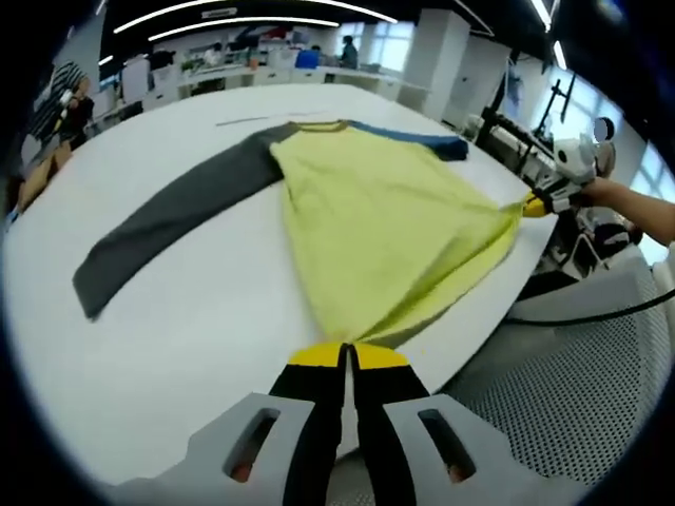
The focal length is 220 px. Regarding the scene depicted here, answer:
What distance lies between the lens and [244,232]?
204mm

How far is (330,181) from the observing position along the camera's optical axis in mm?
274

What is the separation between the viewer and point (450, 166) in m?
0.409

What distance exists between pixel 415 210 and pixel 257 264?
0.627 feet

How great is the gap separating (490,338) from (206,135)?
56.4 centimetres

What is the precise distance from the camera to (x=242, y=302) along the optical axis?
15.9 centimetres

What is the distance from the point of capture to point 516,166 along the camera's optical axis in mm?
1408

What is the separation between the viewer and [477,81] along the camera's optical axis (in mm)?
2847

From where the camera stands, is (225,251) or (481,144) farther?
(481,144)

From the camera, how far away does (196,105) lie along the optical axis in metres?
0.529

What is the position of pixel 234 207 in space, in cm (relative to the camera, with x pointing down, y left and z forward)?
(-4.8, 12.4, 22.4)

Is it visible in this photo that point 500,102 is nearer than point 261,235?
No

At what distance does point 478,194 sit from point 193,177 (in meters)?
0.458

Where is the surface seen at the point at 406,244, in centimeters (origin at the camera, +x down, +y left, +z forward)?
(-0.6, -6.0, 22.0)

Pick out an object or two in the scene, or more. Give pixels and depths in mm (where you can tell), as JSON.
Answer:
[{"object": "white table", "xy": [178, 348], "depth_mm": 120}, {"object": "thin pale strip", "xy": [264, 118], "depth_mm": 435}, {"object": "blue sleeve", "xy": [417, 137], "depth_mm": 448}, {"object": "grey sleeve", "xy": [170, 216], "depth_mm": 193}, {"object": "grey mesh chair", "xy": [590, 370]}]

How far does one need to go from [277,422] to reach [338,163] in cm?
31.6

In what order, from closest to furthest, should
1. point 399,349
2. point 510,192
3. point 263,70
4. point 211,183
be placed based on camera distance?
point 399,349, point 211,183, point 510,192, point 263,70

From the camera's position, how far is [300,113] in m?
0.481
